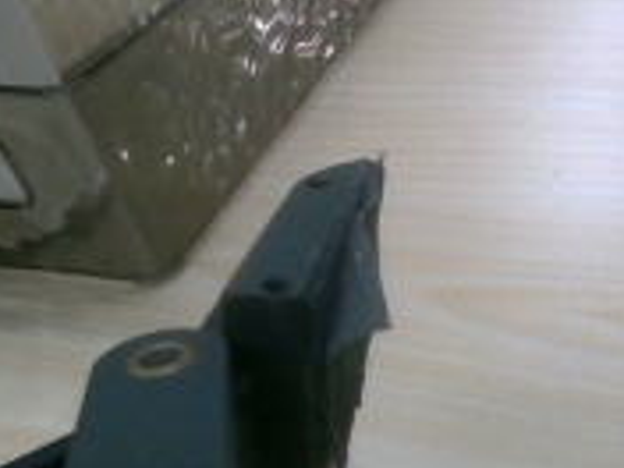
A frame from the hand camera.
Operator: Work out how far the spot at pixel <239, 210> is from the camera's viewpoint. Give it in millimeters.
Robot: The camera is 294 millimeters from the spot at pixel <239, 210>.
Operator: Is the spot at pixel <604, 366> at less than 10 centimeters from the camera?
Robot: nope
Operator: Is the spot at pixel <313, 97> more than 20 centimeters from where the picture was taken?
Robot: yep
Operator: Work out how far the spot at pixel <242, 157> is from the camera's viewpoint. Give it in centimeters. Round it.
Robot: I'd estimate 30 centimeters.
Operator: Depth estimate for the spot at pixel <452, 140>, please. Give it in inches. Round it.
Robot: Estimated at 12 inches.
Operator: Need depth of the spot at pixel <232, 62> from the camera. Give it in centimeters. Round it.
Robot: It's about 29 centimeters away.
